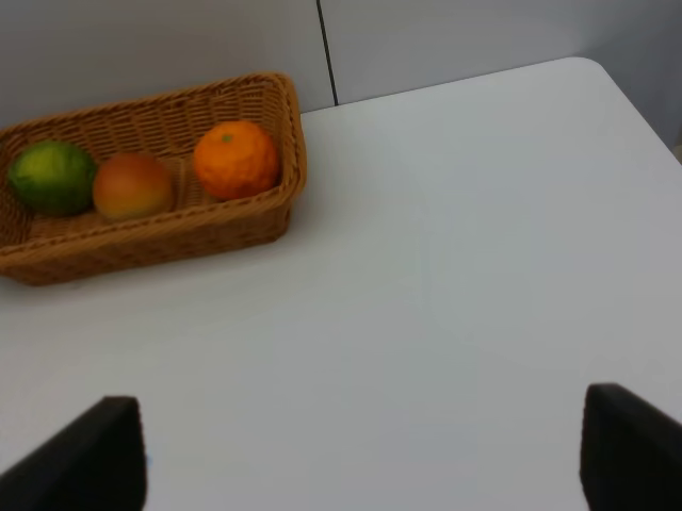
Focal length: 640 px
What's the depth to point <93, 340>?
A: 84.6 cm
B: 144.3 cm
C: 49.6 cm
C: 49.6 cm
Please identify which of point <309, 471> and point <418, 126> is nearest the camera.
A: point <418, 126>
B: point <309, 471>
B: point <309, 471>
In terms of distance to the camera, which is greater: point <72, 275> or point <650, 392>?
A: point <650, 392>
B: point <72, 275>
B: point <72, 275>
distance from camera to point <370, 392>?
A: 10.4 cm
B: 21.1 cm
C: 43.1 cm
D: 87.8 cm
C: 43.1 cm
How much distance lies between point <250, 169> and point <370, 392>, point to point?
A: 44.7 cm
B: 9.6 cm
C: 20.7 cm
C: 20.7 cm
